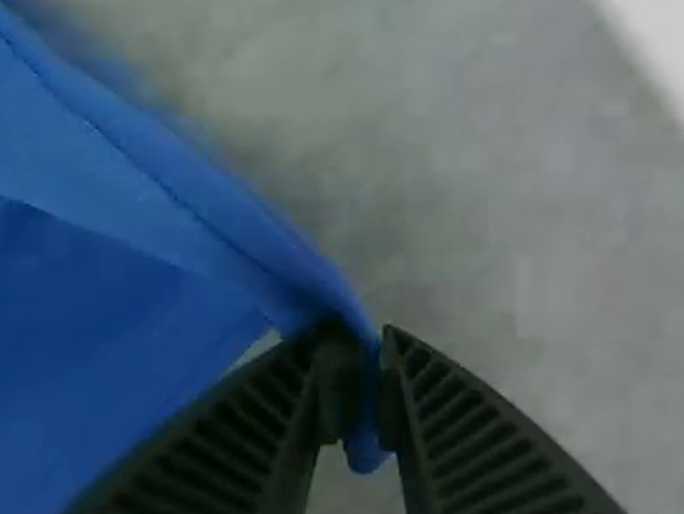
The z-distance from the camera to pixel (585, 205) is 12.6 inches.
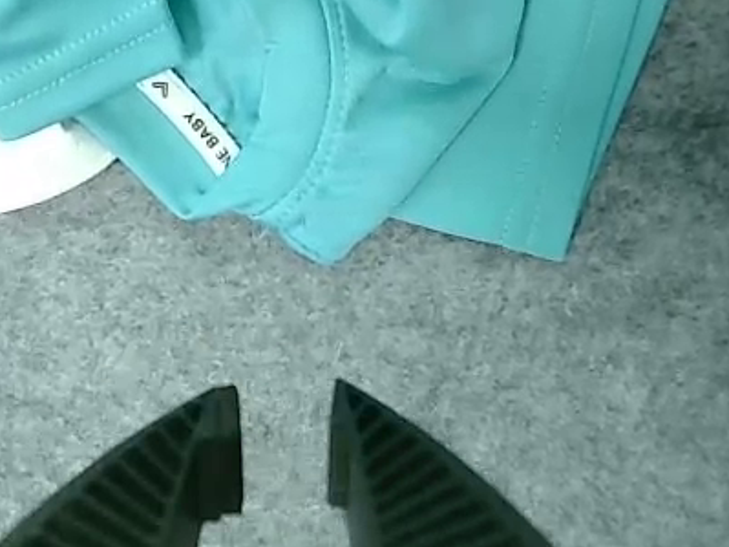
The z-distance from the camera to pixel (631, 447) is 9.5 inches.
